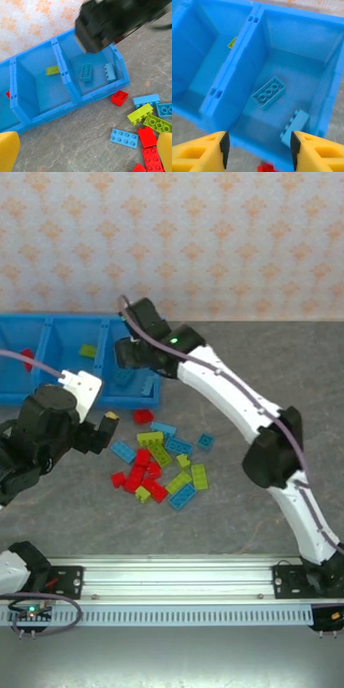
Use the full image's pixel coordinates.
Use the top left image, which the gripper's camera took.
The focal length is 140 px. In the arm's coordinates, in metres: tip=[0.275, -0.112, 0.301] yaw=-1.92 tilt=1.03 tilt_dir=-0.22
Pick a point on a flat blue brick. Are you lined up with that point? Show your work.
Flat blue brick: at (125, 138)
Going straight down, the gripper lands at: (116, 164)
Gap right in the picture ≈ 0.029 m
Gap up in the picture ≈ 0.056 m
Picture right, in the arm's axes = (cos(yaw), sin(yaw)) = (cos(-1.92), sin(-1.92)) = (-0.342, -0.940)
Picture up, in the arm's axes = (-sin(yaw), cos(yaw)) = (0.940, -0.342)
Move = gap right × picture right + gap up × picture up = 0.029 × (-0.342, -0.940) + 0.056 × (0.940, -0.342) = (0.043, -0.046) m
New position = tip + move = (0.275, -0.112) + (0.043, -0.046) = (0.318, -0.158) m
Length of the move = √(0.043² + (-0.046)²) = 0.063 m
Lined up (within 0.02 m)? 0.063 ≥ 0.02, so no
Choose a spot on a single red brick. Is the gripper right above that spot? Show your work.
Single red brick: at (119, 97)
Going straight down, the gripper lands at: (116, 164)
Gap right in the picture ≈ 0.027 m
Gap up in the picture ≈ 0.164 m
Picture right, in the arm's axes = (cos(yaw), sin(yaw)) = (cos(-1.92), sin(-1.92)) = (-0.342, -0.940)
Picture up, in the arm's axes = (-sin(yaw), cos(yaw)) = (0.940, -0.342)
Move = gap right × picture right + gap up × picture up = 0.027 × (-0.342, -0.940) + 0.164 × (0.940, -0.342) = (0.145, -0.081) m
New position = tip + move = (0.275, -0.112) + (0.145, -0.081) = (0.420, -0.193) m
Length of the move = √(0.145² + (-0.081)²) = 0.166 m
Lined up (within 0.02 m)? 0.166 ≥ 0.02, so no
